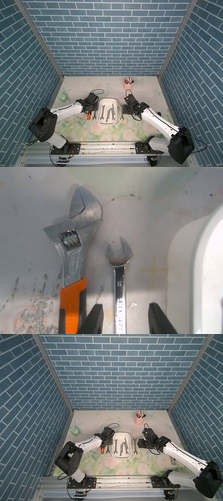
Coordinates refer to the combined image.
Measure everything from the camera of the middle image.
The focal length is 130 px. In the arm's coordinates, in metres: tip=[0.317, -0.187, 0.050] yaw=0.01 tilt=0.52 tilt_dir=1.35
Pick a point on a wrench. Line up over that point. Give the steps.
Wrench: at (119, 288)
Spot straight below the gripper: (121, 286)
Error right in the picture: about -0.001 m
Error up in the picture: about -0.003 m
Picture right, in the arm's axes = (cos(yaw), sin(yaw)) = (cos(0.01), sin(0.01)) = (1.000, 0.010)
Picture up, in the arm's axes = (-sin(yaw), cos(yaw)) = (-0.010, 1.000)
Move = error right * picture right + error up * picture up = -0.001 * (1.000, 0.010) + (-0.003) * (-0.010, 1.000) = (-0.001, -0.003) m
Goal = tip + move = (0.317, -0.187) + (-0.001, -0.003) = (0.316, -0.190) m
Length of the move = sqrt((-0.001)^2 + (-0.003)^2) = 0.003 m
Lined up before moving (within 0.02 m)? 0.003 < 0.02, so yes
